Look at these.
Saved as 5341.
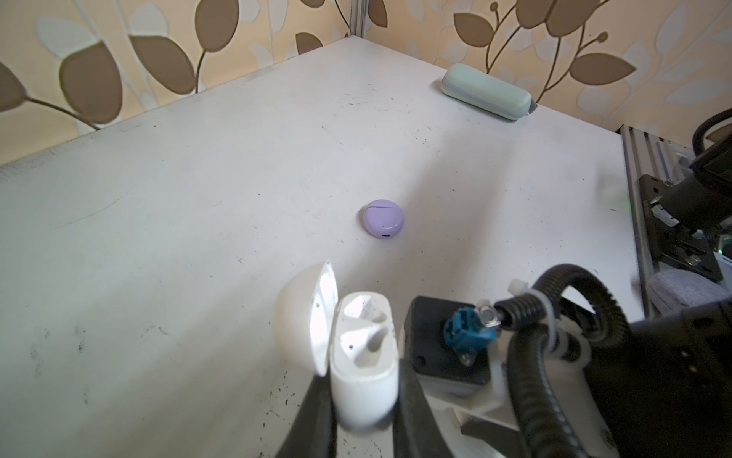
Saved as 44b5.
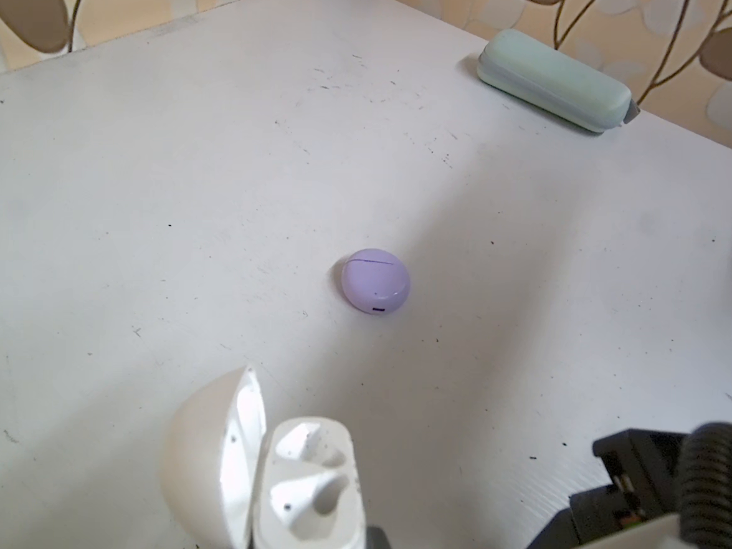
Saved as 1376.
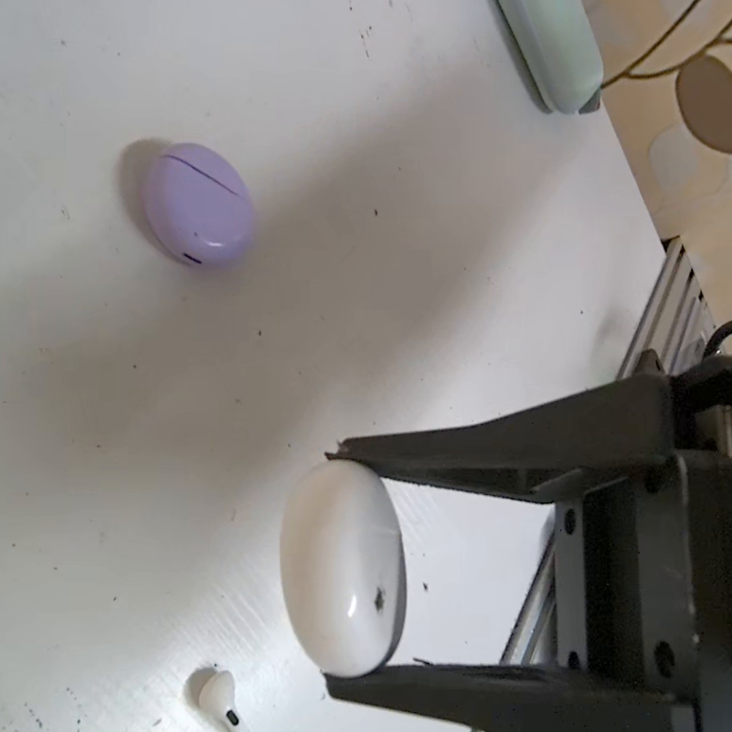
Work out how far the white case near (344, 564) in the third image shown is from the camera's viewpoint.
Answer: The camera is 142 mm from the white case near (344, 564) in the third image shown.
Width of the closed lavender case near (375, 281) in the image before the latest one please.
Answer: Probably around 51 mm.
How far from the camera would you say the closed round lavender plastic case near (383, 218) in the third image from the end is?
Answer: I'd say 296 mm.
